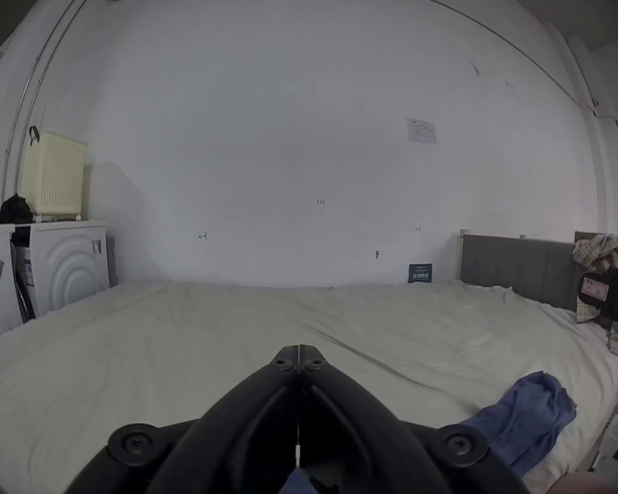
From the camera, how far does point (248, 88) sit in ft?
3.697

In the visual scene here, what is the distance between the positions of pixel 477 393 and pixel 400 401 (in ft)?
0.592

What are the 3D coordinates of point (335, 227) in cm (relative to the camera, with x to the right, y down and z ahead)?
(14.7, -10.4, 127.0)

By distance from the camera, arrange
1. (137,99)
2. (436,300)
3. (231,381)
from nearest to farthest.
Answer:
(231,381) → (436,300) → (137,99)

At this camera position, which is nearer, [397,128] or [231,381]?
[231,381]

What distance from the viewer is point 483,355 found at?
0.473 metres

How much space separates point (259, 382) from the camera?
7.2 cm

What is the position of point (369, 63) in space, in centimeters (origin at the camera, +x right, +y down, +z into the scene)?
(42.2, -121.5, 120.3)

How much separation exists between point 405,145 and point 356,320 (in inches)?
43.84

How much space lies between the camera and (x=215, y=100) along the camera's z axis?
3.642 ft

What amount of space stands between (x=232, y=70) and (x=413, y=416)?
5.602 ft

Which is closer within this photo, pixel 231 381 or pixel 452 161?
pixel 231 381

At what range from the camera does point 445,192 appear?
4.403ft

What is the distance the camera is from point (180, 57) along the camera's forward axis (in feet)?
3.386

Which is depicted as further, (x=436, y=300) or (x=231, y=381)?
(x=436, y=300)

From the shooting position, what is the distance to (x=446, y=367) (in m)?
0.455

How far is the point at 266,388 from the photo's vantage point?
6.9 centimetres

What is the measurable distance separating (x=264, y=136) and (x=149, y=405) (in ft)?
4.134

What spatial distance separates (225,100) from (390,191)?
1102 millimetres

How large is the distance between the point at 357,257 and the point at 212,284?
2.696 ft

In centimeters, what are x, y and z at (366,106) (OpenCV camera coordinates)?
(35.7, -84.8, 123.0)

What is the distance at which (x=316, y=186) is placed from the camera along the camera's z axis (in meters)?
1.236

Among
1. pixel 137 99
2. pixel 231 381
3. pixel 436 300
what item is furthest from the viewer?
pixel 137 99
